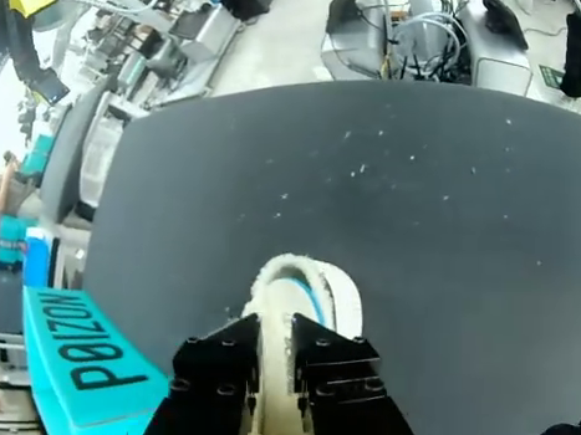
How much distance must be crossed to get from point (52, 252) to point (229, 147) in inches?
44.59

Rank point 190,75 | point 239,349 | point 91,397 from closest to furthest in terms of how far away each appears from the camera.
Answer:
1. point 239,349
2. point 91,397
3. point 190,75

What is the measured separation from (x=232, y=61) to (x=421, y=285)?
6.293 feet

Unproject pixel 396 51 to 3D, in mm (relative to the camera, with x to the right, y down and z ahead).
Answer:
(384, -589, 746)

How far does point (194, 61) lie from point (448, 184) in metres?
2.029

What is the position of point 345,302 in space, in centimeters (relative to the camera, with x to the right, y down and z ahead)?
(4.0, 6.1, 18.1)

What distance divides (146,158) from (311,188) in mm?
327

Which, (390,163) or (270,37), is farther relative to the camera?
(270,37)

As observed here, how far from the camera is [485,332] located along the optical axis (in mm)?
141

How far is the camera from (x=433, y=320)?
164 mm

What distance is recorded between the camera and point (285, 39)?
1421 millimetres

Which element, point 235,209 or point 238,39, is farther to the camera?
point 238,39

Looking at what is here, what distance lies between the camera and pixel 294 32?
55.17 inches

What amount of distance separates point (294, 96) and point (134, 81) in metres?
3.048

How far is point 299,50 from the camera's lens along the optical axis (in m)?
1.336

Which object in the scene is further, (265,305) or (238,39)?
(238,39)

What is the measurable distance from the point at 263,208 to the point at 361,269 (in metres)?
0.112

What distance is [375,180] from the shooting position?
0.210 metres

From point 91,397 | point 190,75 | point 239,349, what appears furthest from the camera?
point 190,75

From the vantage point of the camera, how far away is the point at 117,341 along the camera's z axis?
1.006ft

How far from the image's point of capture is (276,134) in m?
0.271

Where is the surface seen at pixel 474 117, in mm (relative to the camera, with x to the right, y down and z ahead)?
(162, -88, 177)

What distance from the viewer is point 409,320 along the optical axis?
17.3 cm
